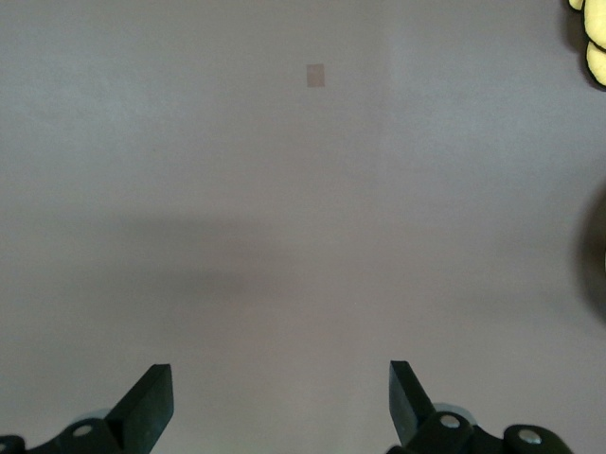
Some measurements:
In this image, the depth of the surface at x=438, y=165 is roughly 51.0 centimeters.
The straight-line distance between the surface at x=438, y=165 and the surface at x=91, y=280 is 55.1 centimeters.
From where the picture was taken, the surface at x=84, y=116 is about 52.4 centimeters away.
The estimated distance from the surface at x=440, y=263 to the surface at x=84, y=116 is 55.8 centimeters.
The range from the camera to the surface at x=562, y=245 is 52.2 centimeters.
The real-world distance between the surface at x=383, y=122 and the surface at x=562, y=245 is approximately 31.4 centimeters.
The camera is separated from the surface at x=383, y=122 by 50.3 centimeters.
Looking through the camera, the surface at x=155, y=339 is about 58.2 centimeters away.
